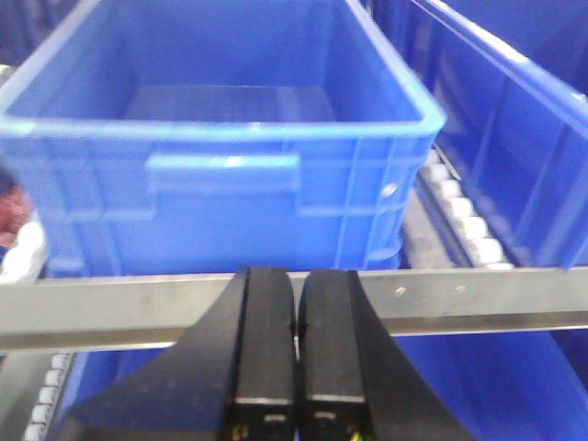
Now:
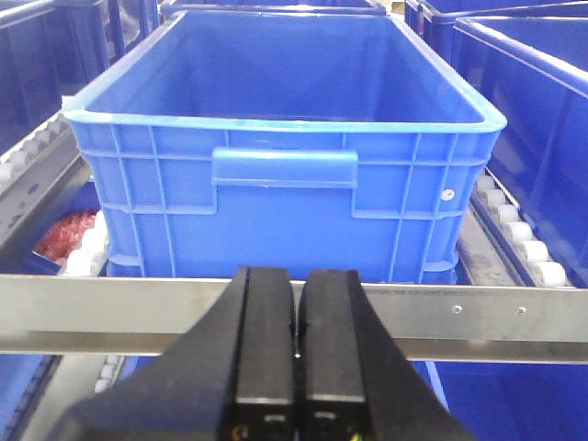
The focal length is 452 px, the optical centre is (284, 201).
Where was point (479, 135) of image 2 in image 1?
[417, 138]
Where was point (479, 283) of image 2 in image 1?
[420, 266]
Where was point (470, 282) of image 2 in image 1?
[412, 266]
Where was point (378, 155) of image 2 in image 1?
[320, 156]
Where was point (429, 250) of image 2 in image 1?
[373, 240]
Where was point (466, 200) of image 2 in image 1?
[408, 190]
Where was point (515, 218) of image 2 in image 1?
[457, 194]
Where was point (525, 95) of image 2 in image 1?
[467, 72]
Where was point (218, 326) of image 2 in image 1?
on the gripper
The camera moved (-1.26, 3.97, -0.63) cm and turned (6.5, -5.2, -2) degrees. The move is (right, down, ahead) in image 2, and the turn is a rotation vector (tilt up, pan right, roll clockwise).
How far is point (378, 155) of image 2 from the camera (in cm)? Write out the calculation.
Same point in image 1: (320, 156)
Lens distortion: small
Corrected for the turn = (320, 156) rotated by (-6.5, 5.2, 2) degrees = (362, 209)
Disparity in y = 209 - 155 = 54 px
Pixels from centre = 209 - 201 = 8 px
Depth = (focal length * move down - pixels from centre * move ahead) / disparity = (452 * 3.97 - 8 * (-0.63)) / 54 = (1794.44 - (-5.04)) / 54 = 1799.48 / 54 = 33.3 cm
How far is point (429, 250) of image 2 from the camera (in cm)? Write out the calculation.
Same point in image 1: (373, 240)
Lens distortion: small
Corrected for the turn = (373, 240) rotated by (-6.5, 5.2, 2) degrees = (416, 298)
Disparity in y = 298 - 250 = 48 px
Pixels from centre = 298 - 201 = 97 px
Depth = (focal length * move down - pixels from centre * move ahead) / disparity = (452 * 3.97 - 97 * (-0.63)) / 48 = (1794.44 - (-61.11)) / 48 = 1855.55 / 48 = 38.7 cm
